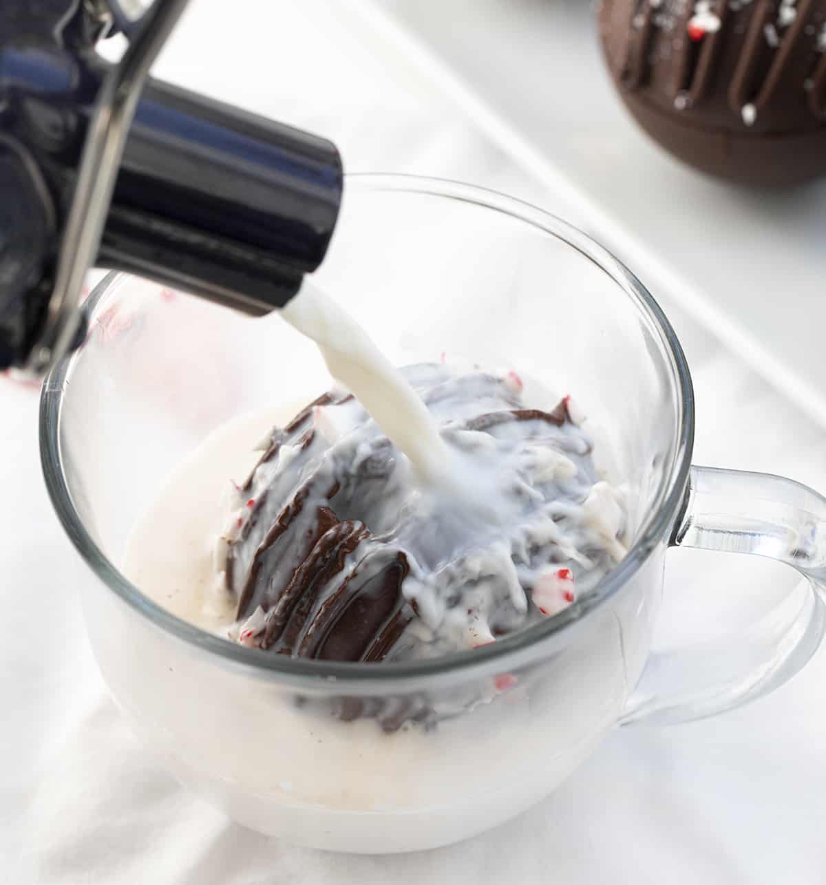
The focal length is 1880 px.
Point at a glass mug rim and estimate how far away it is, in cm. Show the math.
Location: (455, 659)
Edge pixels: (101, 579), (690, 385)
Span in pixels = √((690 − 101)² + (579 − 385)²) = 620 px
Physical span ≈ 9.5 cm
Distance from the camera = focal length × physical span ÷ span in pixels = 1880 × 9.5 ÷ 620 = 28.8 cm
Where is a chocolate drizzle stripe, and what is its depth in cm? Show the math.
Location: (268, 544)
Edge pixels: (237, 616), (310, 482)
Span in pixels = √((310 − 237)² + (616 − 482)²) = 153 px
Physical span ≈ 2.5 cm
Distance from the camera = focal length × physical span ÷ span in pixels = 1880 × 2.5 ÷ 153 = 30.7 cm
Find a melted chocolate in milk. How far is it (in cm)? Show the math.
Location: (410, 510)
Edge pixels: (222, 535), (612, 489)
Span in pixels = √((612 − 222)² + (535 − 489)²) = 393 px
Physical span ≈ 6.5 cm
Distance from the camera = focal length × physical span ÷ span in pixels = 1880 × 6.5 ÷ 393 = 31.1 cm
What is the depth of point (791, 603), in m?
0.33
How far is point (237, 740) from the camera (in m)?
0.29
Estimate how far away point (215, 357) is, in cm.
37.0
